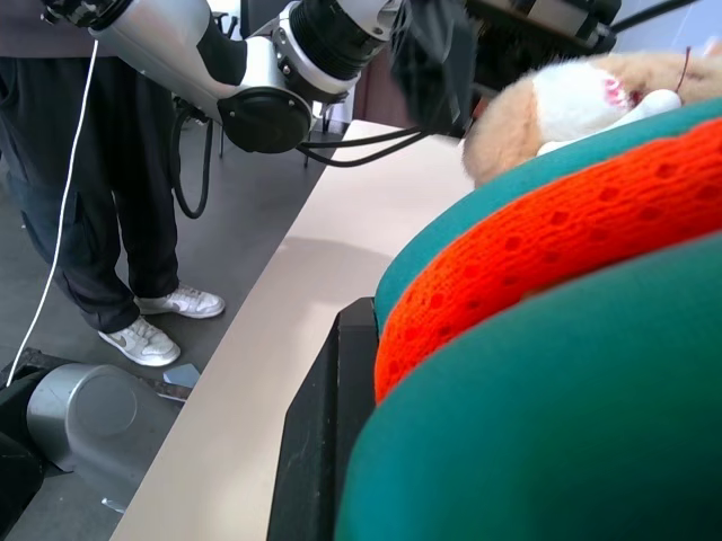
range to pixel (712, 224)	0.053 m.
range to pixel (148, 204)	0.965 m.
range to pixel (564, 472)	0.051 m.
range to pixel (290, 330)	0.350 m.
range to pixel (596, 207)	0.055 m.
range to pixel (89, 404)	0.353 m.
